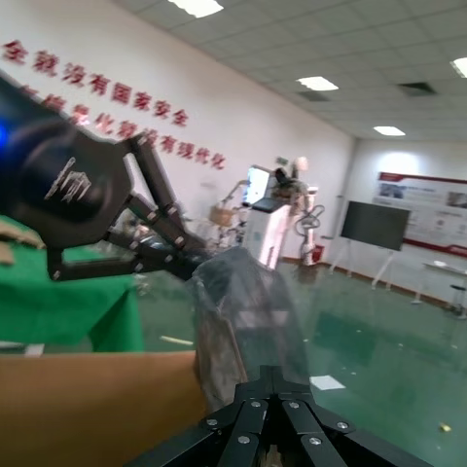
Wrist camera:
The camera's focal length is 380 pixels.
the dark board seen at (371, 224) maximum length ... 1.2m.
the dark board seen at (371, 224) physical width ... 0.8m.
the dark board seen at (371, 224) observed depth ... 7.3m.
